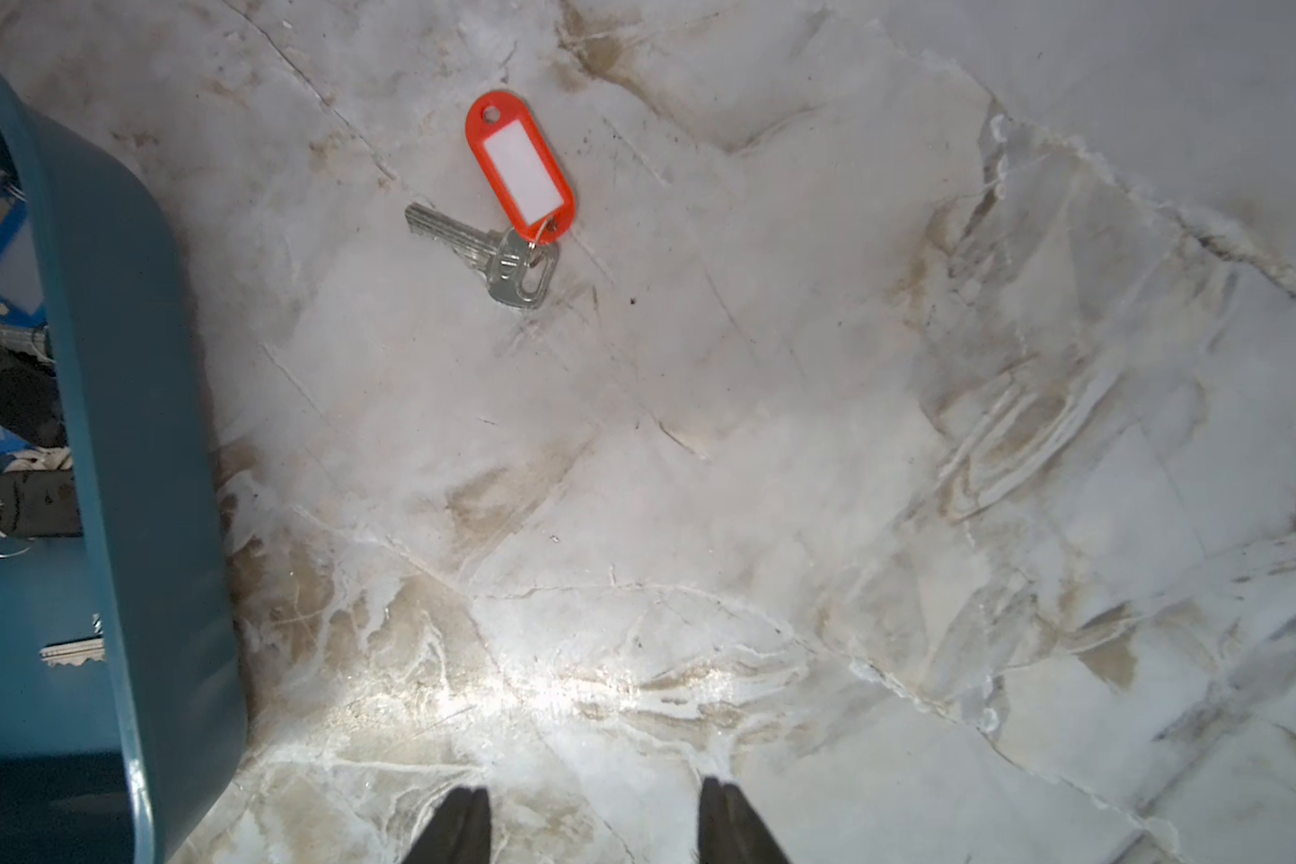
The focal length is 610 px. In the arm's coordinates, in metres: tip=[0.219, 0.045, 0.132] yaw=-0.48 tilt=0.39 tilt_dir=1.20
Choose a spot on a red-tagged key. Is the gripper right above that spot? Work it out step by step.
Red-tagged key: pixel (515, 171)
Going straight down, the gripper lands at: (616, 597)
Gap right in the image ≈ -0.034 m
Gap up in the image ≈ 0.135 m
Image right, in the arm's axes = (cos(yaw), sin(yaw)) = (cos(-0.48), sin(-0.48)) = (0.887, -0.462)
Image up, in the arm's axes = (-sin(yaw), cos(yaw)) = (0.462, 0.887)
Move = gap right × image right + gap up × image up = -0.034 × (0.887, -0.462) + 0.135 × (0.462, 0.887) = (0.032, 0.135) m
New position = tip + move = (0.219, 0.045) + (0.032, 0.135) = (0.251, 0.180) m
Length of the move = √(0.032² + 0.135²) = 0.139 m
Lined up (within 0.02 m)? 0.139 ≥ 0.02, so no
